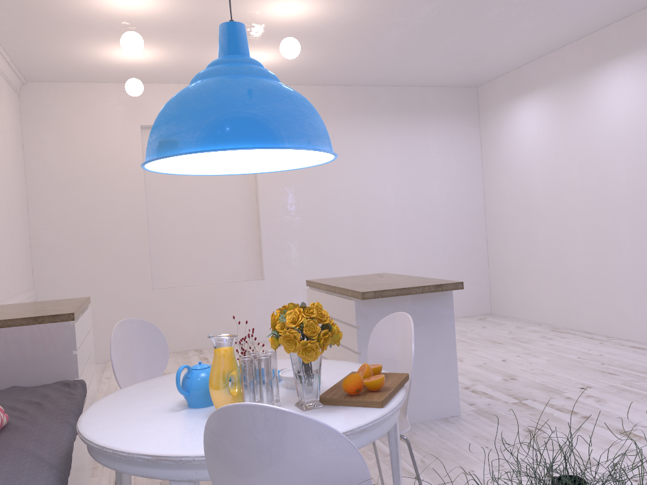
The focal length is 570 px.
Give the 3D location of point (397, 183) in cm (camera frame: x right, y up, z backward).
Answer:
(91, 72, -708)

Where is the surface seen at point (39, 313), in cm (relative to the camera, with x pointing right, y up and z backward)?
(-162, -40, -327)

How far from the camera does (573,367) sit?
179 inches

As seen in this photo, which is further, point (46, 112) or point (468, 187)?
point (468, 187)

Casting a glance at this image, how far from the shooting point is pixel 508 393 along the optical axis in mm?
3973

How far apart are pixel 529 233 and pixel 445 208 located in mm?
1109

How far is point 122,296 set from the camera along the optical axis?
20.0ft

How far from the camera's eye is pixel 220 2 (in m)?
4.22

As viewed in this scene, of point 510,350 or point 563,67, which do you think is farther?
point 563,67

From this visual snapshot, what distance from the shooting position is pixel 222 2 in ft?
13.9

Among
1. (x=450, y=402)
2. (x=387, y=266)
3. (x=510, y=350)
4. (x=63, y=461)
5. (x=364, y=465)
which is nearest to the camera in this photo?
(x=364, y=465)

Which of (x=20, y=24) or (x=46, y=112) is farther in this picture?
(x=46, y=112)

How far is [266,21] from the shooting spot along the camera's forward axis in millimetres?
4650

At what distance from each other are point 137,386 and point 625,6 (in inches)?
194

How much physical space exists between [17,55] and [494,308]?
597 centimetres

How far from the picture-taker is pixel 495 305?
7373mm

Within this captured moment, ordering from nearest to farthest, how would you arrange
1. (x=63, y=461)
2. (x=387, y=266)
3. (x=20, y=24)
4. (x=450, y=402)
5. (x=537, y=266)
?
1. (x=63, y=461)
2. (x=450, y=402)
3. (x=20, y=24)
4. (x=537, y=266)
5. (x=387, y=266)

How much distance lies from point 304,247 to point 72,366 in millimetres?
3768

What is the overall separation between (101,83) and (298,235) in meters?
2.68

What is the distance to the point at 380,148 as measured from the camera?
701 centimetres

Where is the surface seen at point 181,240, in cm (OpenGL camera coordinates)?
(-159, 3, -643)

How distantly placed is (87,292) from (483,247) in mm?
4783

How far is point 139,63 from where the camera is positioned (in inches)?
217
